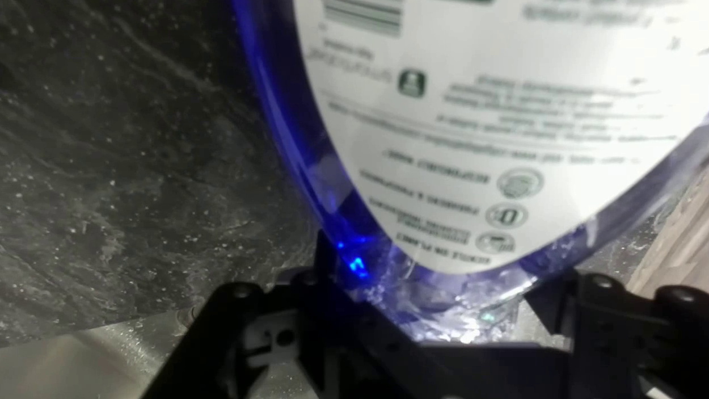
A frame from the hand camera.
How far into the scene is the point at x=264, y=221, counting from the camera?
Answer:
The depth is 18.7 centimeters.
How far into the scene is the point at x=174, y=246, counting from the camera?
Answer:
The depth is 19.1 centimeters.
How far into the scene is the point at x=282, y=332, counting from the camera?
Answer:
The depth is 11.5 centimeters.
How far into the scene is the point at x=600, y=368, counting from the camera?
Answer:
The depth is 7.9 centimeters.
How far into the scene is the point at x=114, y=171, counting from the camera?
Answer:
The depth is 15.6 centimeters.
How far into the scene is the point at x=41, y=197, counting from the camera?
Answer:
The depth is 16.1 centimeters.
